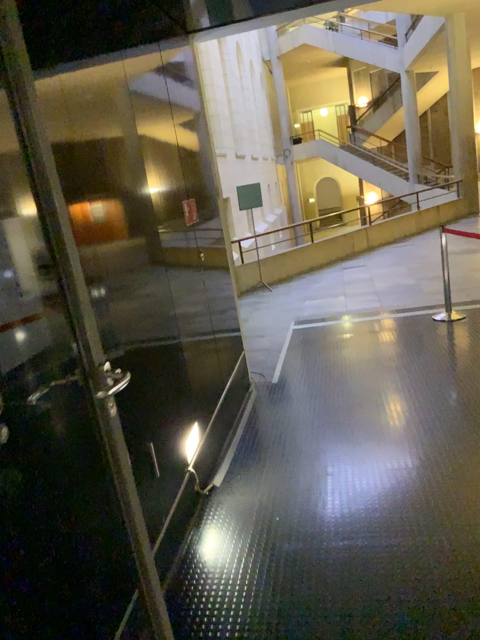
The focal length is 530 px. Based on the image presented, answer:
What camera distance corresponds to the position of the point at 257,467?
308cm

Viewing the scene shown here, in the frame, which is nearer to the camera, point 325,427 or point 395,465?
point 395,465

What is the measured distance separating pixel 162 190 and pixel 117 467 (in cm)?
210

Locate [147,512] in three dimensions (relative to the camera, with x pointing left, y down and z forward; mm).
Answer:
(399, 871, 2311)

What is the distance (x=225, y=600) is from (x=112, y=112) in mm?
2069

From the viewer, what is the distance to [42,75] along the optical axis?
175 cm

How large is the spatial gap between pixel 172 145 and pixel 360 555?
2507mm

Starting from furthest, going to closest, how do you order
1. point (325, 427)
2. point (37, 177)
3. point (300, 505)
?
point (325, 427) → point (300, 505) → point (37, 177)

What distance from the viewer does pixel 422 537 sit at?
2.24 m

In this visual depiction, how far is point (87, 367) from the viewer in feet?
4.62

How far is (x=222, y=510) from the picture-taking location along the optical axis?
2697mm

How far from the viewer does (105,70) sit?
2.18 m

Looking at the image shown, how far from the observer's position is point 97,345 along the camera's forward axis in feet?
4.65

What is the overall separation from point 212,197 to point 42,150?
3.00 m

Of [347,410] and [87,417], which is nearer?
[87,417]

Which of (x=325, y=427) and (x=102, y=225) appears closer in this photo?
(x=102, y=225)

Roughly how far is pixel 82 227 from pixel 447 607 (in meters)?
1.91

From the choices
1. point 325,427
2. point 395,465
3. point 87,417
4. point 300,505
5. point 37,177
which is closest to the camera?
point 37,177

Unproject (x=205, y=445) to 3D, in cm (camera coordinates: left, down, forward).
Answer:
(20, 80, 320)

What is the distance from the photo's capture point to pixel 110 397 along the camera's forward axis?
1.46 metres

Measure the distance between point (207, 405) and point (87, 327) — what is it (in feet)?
6.48

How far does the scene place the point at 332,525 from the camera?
2.43 m

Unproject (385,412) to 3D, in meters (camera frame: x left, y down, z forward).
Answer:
(-0.97, 0.66, 3.53)
